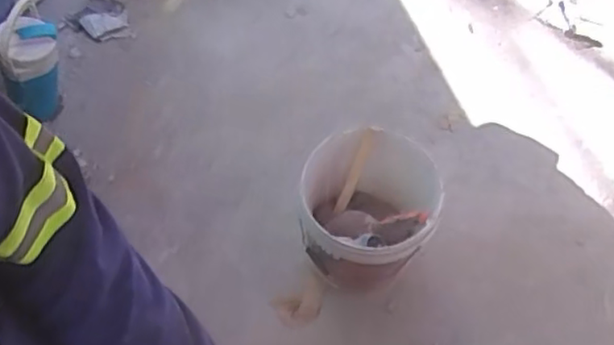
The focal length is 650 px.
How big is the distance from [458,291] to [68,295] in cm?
121.9

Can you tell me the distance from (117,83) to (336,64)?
65.3cm

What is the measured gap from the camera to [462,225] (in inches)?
65.05

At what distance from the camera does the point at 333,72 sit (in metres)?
1.957

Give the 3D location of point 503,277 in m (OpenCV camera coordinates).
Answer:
(0.480, 0.257, 1.580)

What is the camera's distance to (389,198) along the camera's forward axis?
1.594 metres

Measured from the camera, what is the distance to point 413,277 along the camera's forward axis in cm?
156.0

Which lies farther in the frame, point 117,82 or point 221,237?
point 117,82

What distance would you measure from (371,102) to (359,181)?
0.379m

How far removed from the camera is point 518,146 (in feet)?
5.815

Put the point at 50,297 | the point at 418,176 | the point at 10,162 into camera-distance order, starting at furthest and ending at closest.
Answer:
1. the point at 418,176
2. the point at 50,297
3. the point at 10,162

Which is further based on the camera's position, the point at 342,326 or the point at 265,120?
the point at 265,120

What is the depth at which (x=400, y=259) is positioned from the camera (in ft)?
4.231

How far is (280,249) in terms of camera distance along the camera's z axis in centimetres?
156.2

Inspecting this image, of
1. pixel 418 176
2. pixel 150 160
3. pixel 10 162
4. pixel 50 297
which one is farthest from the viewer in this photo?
pixel 150 160

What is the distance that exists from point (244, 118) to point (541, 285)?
0.907m

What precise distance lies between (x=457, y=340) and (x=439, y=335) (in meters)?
0.042

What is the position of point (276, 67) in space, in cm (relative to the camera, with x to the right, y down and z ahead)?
(-9.3, -32.4, 199.1)

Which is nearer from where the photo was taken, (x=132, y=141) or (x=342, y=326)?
(x=342, y=326)

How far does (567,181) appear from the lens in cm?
171.4

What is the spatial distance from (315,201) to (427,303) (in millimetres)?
363

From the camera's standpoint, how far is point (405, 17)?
1.997 m

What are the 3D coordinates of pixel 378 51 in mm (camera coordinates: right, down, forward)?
(218, -370, 1971)
